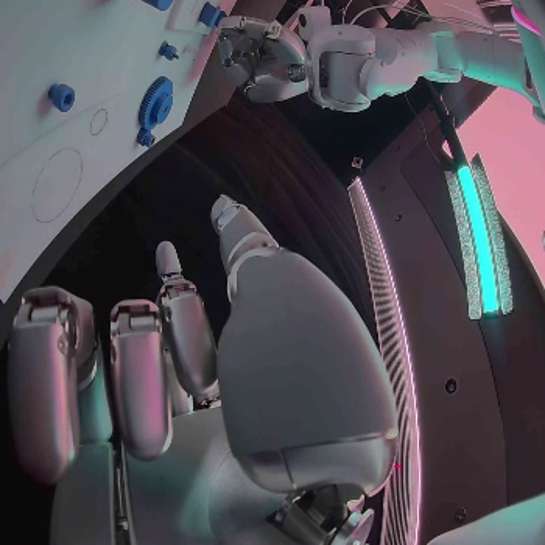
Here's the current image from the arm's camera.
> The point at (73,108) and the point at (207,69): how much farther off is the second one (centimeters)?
Around 23.4 cm.
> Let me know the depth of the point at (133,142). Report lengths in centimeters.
Around 21.9 cm.
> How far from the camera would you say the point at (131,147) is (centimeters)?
Around 22.1 cm.
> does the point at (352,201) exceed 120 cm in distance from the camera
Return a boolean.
True
